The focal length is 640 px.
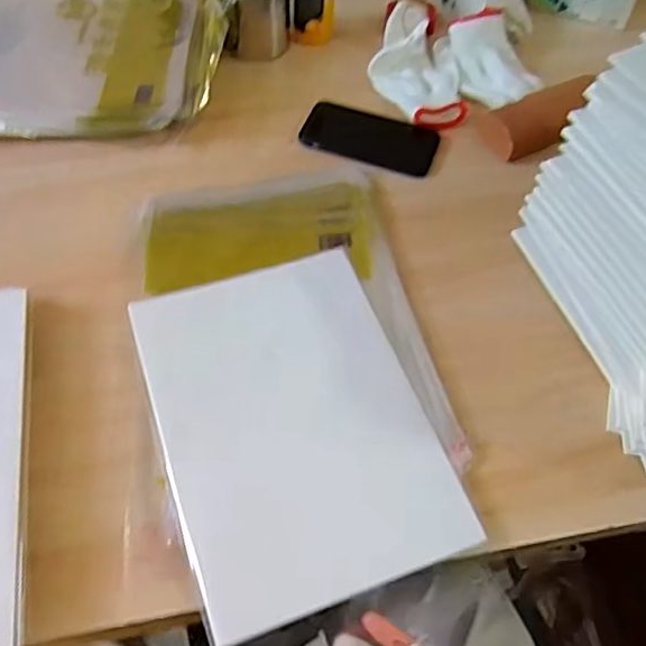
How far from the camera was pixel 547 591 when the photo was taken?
1201 millimetres

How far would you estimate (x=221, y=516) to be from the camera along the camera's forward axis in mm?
554

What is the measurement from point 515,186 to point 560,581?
843 millimetres

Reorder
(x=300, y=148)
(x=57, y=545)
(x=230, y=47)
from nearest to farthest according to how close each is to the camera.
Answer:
(x=57, y=545) → (x=300, y=148) → (x=230, y=47)

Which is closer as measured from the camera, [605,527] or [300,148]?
[605,527]

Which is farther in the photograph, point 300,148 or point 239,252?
point 300,148

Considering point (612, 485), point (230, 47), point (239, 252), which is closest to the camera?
point (612, 485)

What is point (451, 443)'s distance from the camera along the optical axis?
0.52m

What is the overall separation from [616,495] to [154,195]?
510mm

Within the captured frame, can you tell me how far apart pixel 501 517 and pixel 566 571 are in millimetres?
824

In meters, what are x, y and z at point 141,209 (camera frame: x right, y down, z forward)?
(-0.186, -0.117, 0.649)

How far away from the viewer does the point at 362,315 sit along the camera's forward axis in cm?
57.5

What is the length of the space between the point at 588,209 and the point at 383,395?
0.769 feet

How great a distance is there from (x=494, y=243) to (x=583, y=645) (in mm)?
868

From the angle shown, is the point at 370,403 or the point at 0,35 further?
the point at 0,35

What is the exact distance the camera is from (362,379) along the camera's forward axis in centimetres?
57.0

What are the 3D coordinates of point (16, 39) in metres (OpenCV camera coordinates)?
(-0.360, -0.333, 0.734)

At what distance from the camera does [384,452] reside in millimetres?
562

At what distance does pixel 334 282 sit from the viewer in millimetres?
590

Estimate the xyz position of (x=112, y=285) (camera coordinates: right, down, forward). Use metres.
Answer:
(-0.201, -0.036, 0.605)

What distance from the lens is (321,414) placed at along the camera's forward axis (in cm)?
57.1

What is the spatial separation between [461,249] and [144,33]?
452 mm

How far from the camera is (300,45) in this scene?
801 millimetres
